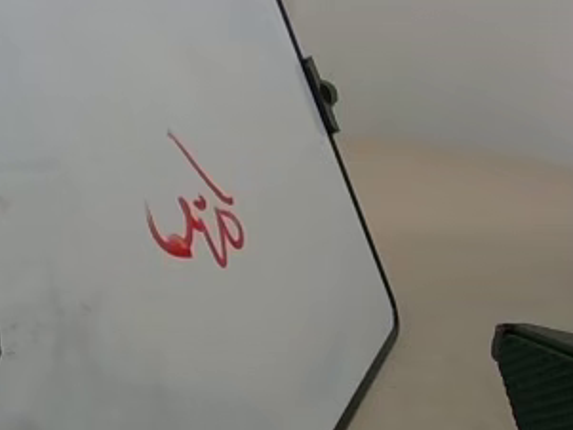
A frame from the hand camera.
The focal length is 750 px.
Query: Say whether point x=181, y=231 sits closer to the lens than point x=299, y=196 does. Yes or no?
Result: yes
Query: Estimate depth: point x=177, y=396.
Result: That's 16.4 cm.
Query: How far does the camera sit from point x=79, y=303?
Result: Point x=79, y=303 sits about 14.4 cm away.
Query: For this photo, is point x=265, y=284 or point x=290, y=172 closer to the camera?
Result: Point x=265, y=284 is nearer.
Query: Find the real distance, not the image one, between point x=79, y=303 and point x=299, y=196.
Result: My estimate is 12.9 cm.
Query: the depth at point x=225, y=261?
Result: Roughly 20.4 cm from the viewpoint.
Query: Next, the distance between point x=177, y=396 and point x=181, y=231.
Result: Straight line: 4.4 cm.
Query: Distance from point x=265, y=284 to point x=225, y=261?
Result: Looks like 2.1 cm.
